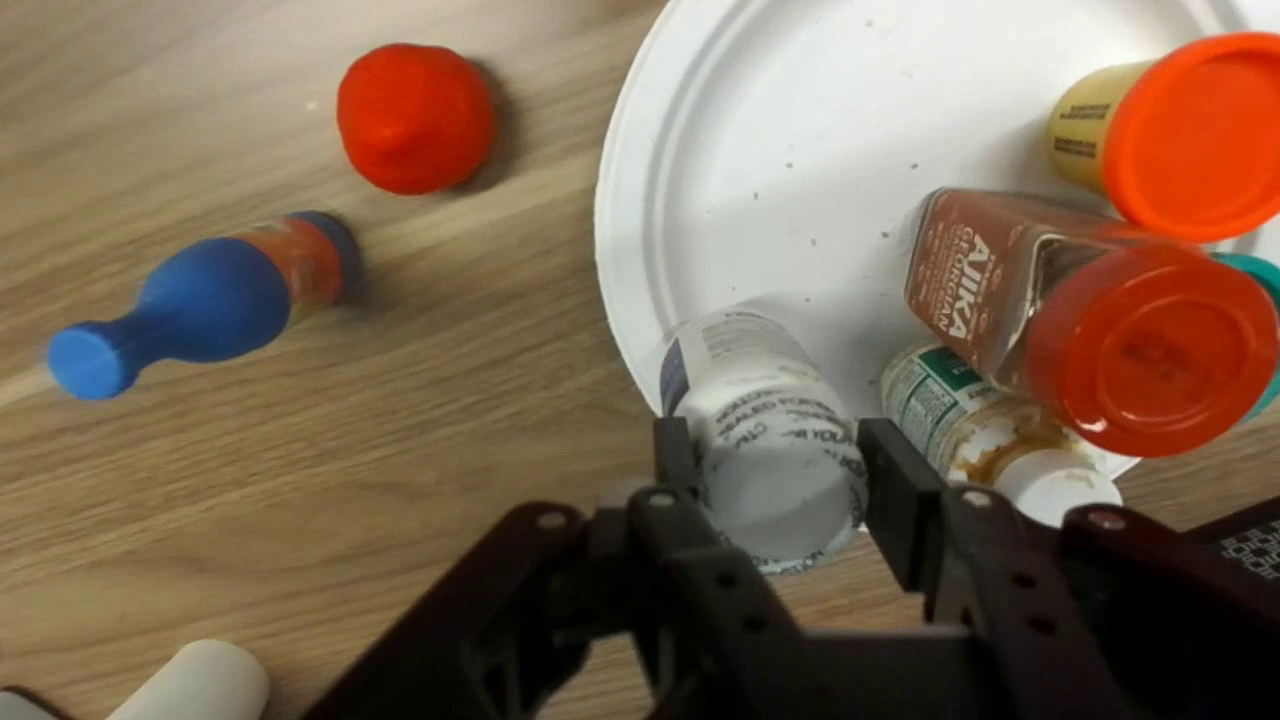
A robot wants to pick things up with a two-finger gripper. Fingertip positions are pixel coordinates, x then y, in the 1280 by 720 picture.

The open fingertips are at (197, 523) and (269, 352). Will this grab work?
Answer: No

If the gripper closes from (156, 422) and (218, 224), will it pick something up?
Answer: Yes

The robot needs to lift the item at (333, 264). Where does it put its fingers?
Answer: [[109, 274], [251, 358]]

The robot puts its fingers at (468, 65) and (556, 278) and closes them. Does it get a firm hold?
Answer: No

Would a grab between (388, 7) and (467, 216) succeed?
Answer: Yes

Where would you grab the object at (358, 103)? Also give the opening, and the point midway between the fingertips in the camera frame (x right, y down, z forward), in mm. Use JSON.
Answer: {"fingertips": [[404, 5], [449, 223]], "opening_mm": 64, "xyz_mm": [-66, -75, 226]}

